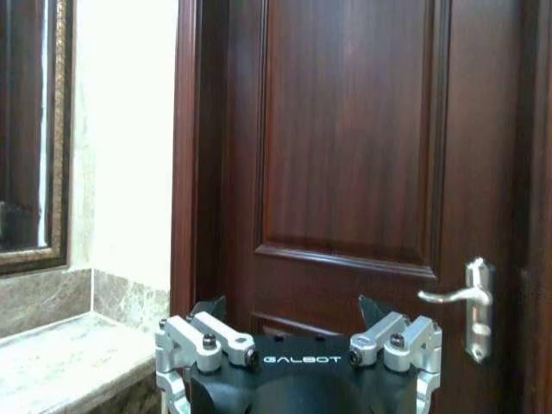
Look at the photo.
Question: What depth would a depth sensor at the camera report for the spot at pixel (15, 189) in cm? Leave out the unit.
Answer: 76.5

Question: Let me know the depth of the spot at pixel (120, 282). In cm, please. Leave out the unit.
Answer: 86.5

Question: camera to the spot at pixel (380, 391) distance pls
In cm, please. Leave out the unit.
Answer: 12.4

